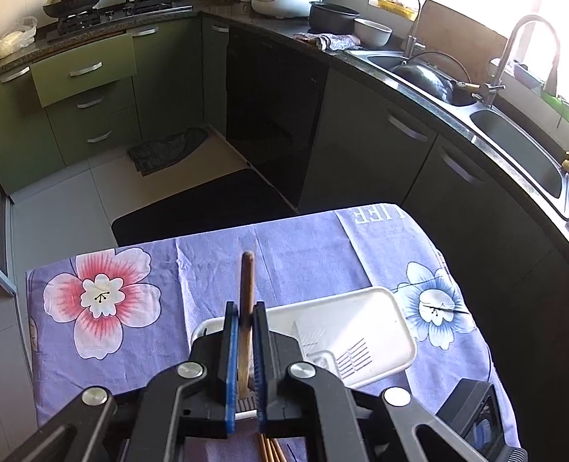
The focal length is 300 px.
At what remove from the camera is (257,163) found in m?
1.469

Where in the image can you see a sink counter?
(512,147)

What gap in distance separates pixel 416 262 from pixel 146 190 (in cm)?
135.6

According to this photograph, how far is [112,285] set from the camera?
1.107 ft

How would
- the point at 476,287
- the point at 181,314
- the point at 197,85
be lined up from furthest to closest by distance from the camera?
the point at 197,85 > the point at 476,287 > the point at 181,314

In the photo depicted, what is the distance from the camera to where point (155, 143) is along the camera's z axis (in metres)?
1.624

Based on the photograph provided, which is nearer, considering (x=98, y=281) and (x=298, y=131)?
(x=98, y=281)

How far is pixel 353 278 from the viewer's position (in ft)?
1.322

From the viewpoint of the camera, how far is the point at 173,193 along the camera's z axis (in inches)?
55.99

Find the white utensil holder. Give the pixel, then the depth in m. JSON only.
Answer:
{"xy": [384, 309], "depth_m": 0.205}

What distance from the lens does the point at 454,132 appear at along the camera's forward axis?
614 mm

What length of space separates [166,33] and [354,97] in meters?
1.017

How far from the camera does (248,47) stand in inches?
42.31

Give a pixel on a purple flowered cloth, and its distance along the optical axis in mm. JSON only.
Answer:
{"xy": [158, 260], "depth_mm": 371}

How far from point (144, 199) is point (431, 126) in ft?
4.187

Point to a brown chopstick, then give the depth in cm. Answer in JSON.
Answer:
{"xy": [247, 280], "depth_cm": 12.7}

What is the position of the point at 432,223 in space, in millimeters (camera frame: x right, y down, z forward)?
(421, -24, 784)

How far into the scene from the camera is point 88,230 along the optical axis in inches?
47.47

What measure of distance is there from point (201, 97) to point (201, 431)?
180.6 centimetres

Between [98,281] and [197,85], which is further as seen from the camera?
[197,85]

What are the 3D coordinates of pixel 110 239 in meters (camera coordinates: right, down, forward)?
(-0.778, 0.035, 1.198)
